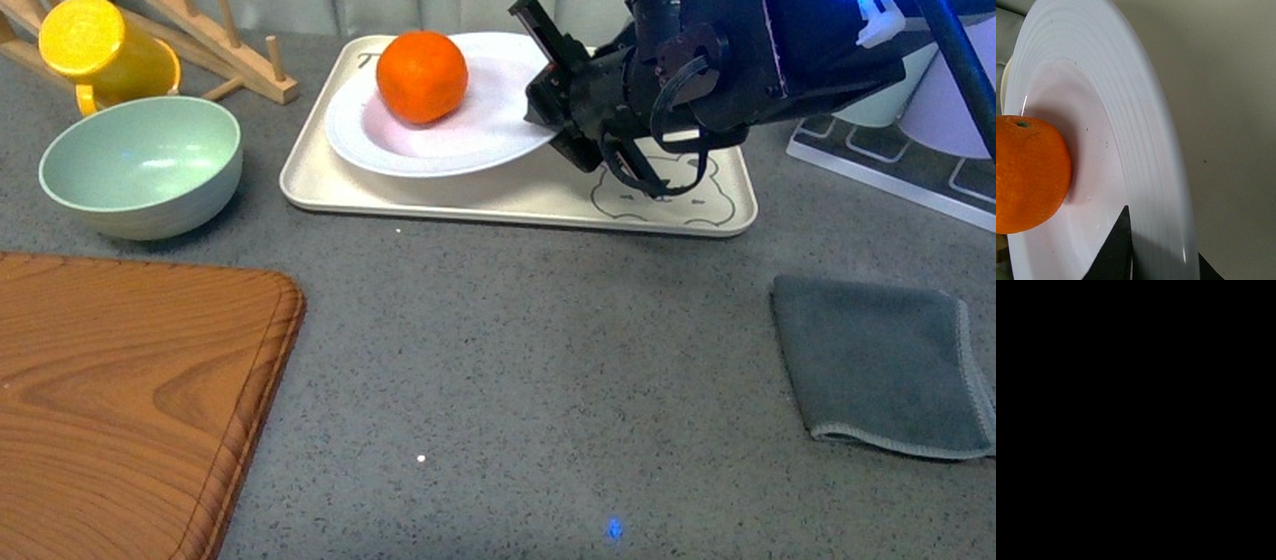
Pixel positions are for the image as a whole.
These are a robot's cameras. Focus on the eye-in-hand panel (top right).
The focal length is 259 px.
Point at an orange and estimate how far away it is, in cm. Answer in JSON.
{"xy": [1013, 174], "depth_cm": 13.4}
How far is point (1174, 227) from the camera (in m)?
0.062
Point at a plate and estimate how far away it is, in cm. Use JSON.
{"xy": [1119, 125], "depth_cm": 8.0}
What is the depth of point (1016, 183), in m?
0.135
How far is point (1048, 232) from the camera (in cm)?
20.3
